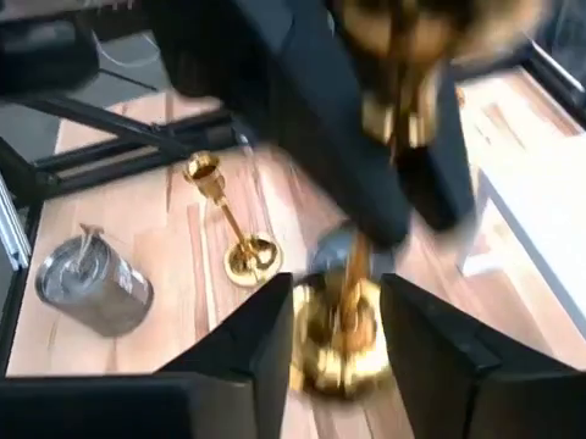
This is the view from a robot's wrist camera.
Work out how far the gold candlestick seen at (253, 256) is from the camera's viewpoint. (Unit: centimeters) Leave out the unit. 46.0
How far across, left or right, is the gold candlestick seen at (253, 256) from the jaws in centimeters? left: 7.3
